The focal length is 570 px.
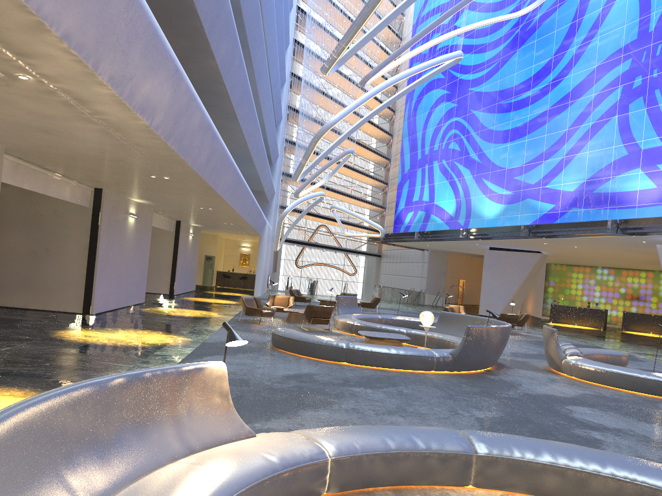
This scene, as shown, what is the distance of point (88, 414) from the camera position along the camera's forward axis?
3393mm

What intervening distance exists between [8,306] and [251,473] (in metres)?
14.1

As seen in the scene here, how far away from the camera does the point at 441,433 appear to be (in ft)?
17.0

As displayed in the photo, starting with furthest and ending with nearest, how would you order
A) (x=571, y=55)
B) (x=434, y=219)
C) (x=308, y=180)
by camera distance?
(x=434, y=219) > (x=308, y=180) > (x=571, y=55)

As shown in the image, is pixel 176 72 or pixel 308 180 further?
pixel 308 180

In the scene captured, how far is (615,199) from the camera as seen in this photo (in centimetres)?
2358

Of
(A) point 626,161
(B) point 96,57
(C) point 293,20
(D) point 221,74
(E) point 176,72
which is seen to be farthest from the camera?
(C) point 293,20

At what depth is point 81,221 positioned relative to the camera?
50.8 feet

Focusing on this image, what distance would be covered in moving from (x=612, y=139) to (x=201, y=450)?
24.5m

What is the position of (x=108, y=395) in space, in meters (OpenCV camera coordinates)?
(-1.39, 0.80, 3.58)

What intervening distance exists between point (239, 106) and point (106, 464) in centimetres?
1404

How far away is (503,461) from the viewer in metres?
4.91

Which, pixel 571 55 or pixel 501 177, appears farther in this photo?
pixel 501 177

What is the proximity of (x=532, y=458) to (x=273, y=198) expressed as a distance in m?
35.2

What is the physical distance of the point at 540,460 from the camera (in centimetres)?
489

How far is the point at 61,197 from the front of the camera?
44.6 ft

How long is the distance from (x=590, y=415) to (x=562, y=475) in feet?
14.1

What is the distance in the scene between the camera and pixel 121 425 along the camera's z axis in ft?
12.1

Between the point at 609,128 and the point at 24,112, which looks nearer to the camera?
the point at 24,112

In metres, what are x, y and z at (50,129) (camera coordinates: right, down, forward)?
(-4.06, -2.00, 8.29)

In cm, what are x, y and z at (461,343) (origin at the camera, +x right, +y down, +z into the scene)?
(257, 150, 1124)

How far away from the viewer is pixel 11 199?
15.4 metres

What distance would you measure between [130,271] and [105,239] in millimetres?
2945
